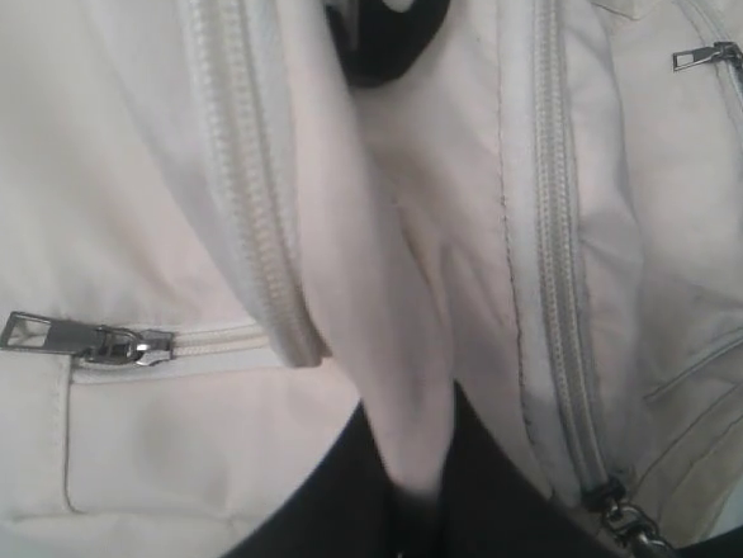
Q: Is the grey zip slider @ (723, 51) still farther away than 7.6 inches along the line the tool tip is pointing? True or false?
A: true
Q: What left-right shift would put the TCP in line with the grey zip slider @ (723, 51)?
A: 7.0 inches to the right
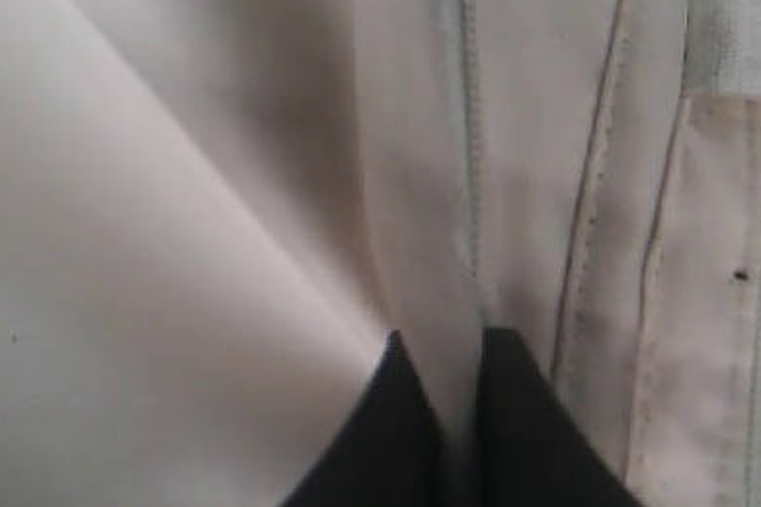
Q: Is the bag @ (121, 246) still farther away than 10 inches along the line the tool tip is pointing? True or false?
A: false
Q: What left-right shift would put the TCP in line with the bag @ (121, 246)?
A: 3.1 inches to the left
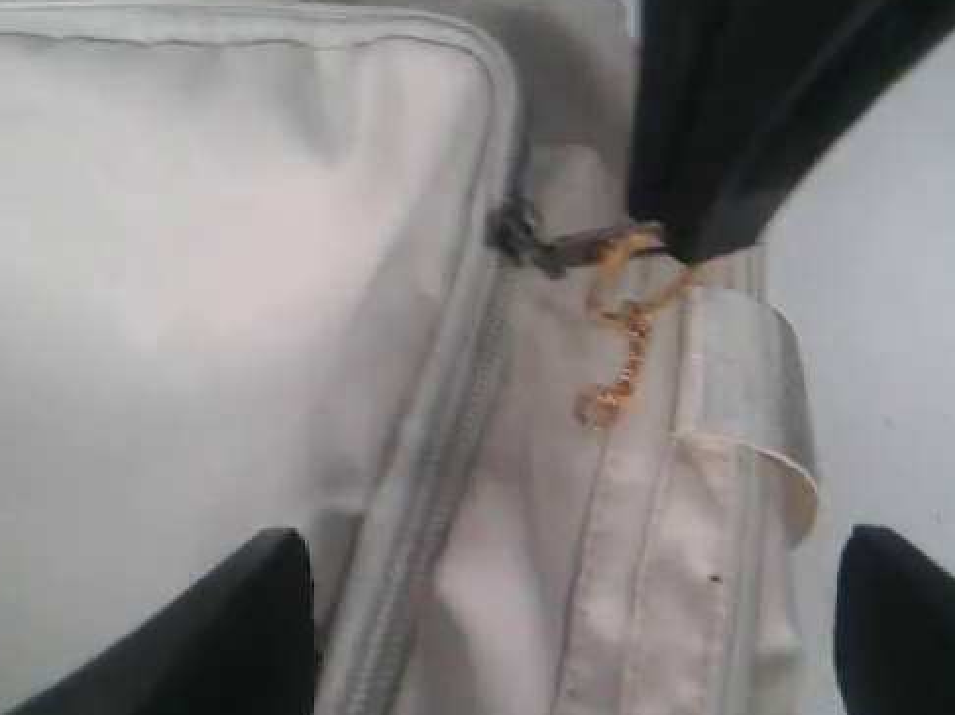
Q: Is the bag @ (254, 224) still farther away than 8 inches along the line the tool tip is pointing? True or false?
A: false
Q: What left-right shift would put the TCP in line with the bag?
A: 3.0 inches to the left
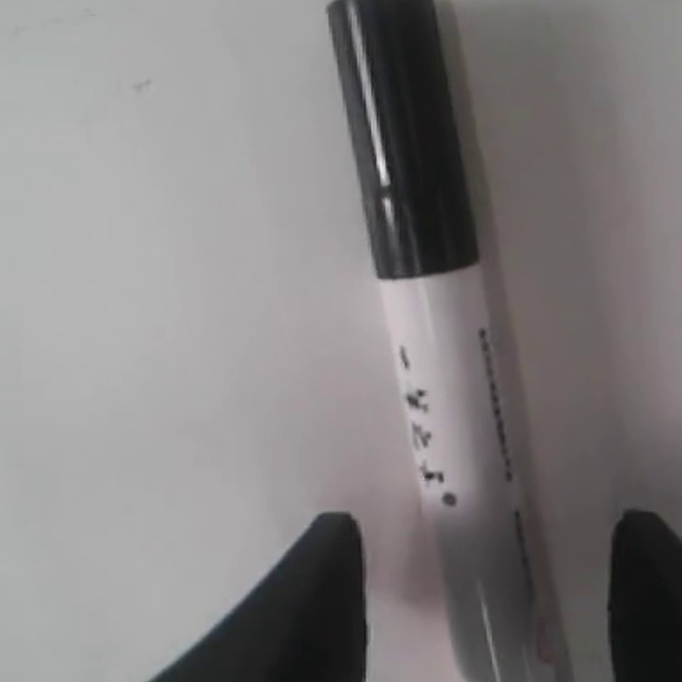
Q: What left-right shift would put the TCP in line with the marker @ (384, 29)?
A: 0.5 inches to the left
